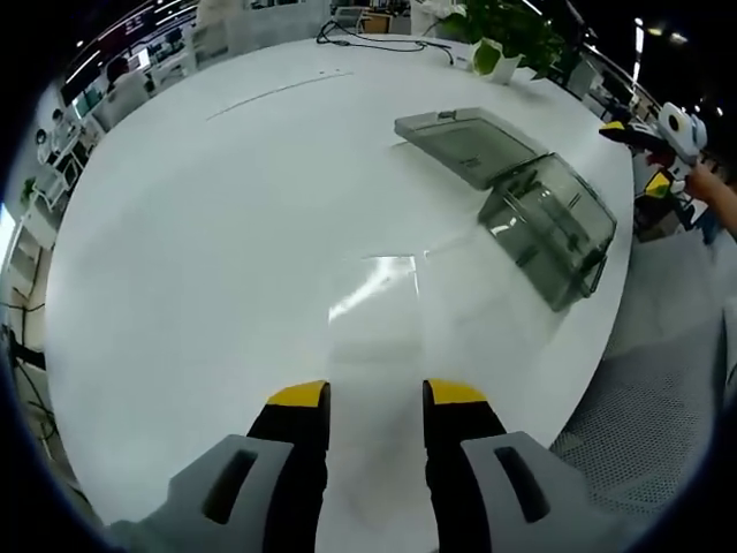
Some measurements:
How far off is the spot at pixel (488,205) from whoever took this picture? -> The camera is 0.179 m from the spot at pixel (488,205).
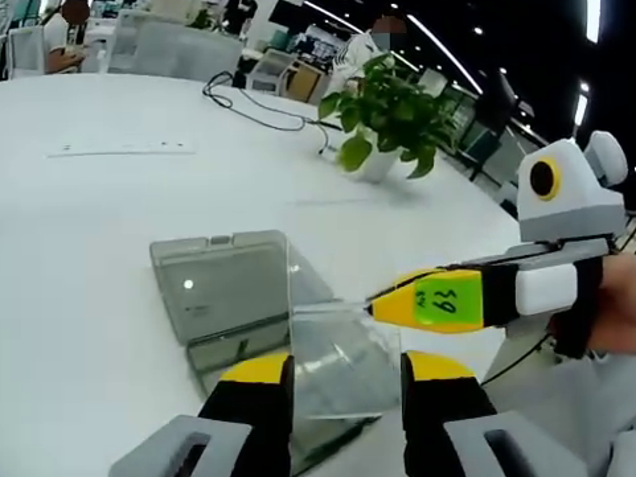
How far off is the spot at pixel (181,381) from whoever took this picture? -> The camera is 0.185 m from the spot at pixel (181,381).
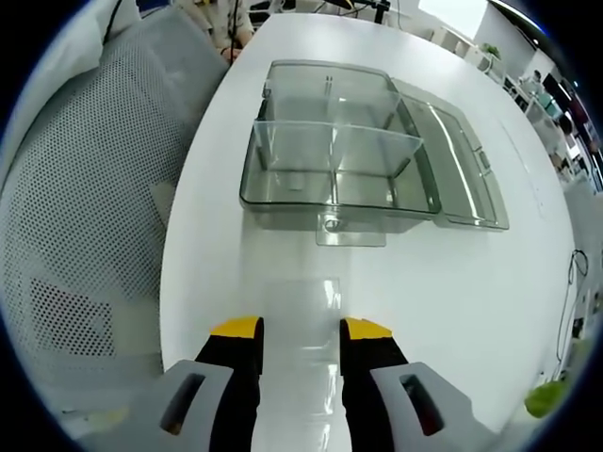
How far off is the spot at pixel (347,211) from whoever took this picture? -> The camera is 0.095 m from the spot at pixel (347,211).
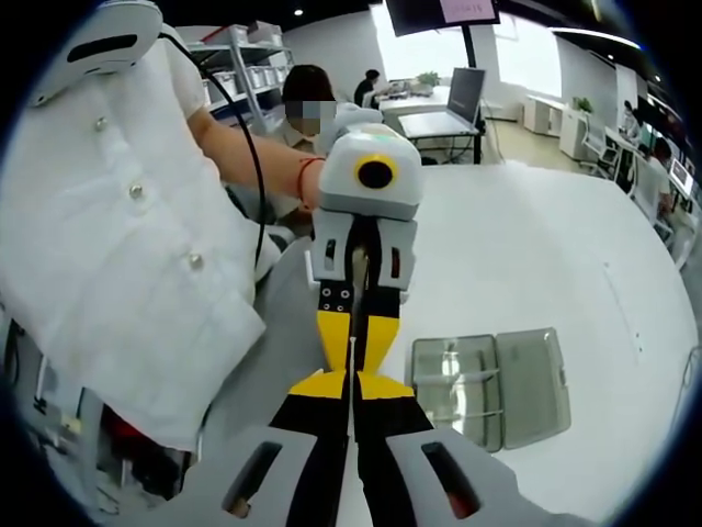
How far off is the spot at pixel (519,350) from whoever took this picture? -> The camera is 0.248 m from the spot at pixel (519,350).
